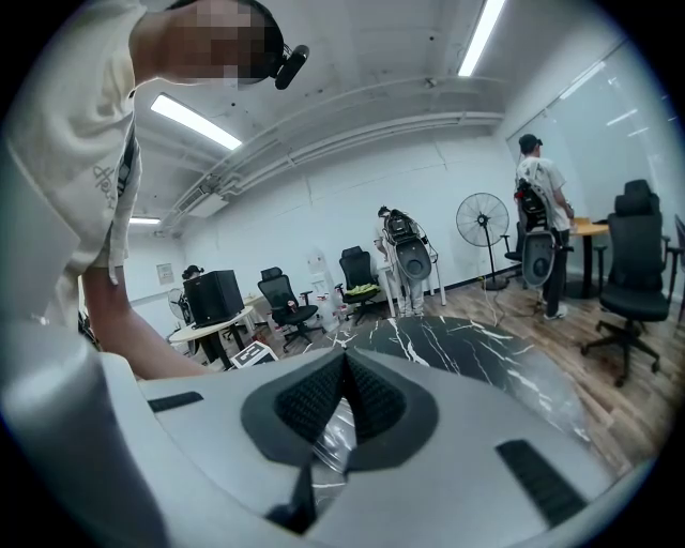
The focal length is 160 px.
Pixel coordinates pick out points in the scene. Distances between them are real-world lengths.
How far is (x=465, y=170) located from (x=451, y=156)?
0.340 m

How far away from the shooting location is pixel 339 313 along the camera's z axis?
254.0cm

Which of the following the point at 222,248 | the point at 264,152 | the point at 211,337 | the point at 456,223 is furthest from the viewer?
the point at 222,248

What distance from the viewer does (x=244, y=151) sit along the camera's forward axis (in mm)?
2147

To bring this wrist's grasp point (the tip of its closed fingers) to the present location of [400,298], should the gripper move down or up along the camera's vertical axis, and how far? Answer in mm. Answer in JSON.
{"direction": "down", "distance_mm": 252}

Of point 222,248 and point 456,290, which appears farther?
point 222,248

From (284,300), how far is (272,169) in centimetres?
214.7

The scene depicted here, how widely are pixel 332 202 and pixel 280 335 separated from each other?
2369mm

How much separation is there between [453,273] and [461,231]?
71.9 cm

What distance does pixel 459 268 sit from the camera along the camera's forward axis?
237.5cm

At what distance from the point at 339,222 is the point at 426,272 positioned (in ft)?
5.583

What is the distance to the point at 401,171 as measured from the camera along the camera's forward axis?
2354 millimetres

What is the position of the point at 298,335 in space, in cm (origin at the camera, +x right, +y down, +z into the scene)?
(-65.6, 90.6, 219.8)

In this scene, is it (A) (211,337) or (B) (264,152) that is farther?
(B) (264,152)

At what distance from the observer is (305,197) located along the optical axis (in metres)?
2.733

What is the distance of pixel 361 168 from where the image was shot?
247.7 centimetres

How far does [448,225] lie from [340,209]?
1.823 metres

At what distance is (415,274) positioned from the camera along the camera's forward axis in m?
1.514

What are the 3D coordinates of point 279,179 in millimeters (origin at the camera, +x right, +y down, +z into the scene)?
(-1247, -1832, 2789)

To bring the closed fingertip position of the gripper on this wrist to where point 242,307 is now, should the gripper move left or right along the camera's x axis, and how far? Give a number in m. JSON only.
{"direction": "left", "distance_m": 1.088}

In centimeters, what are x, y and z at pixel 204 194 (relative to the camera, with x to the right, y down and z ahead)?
(-257.6, -146.1, 228.0)

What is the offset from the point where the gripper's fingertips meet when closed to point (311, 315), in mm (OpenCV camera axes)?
(-413, 512, 1982)

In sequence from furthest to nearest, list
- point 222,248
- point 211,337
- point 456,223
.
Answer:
point 222,248 → point 456,223 → point 211,337

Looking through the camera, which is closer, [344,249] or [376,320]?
[376,320]

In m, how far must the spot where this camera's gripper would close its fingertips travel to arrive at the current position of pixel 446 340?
0.427

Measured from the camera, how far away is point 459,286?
2405mm

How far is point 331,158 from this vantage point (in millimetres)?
2554
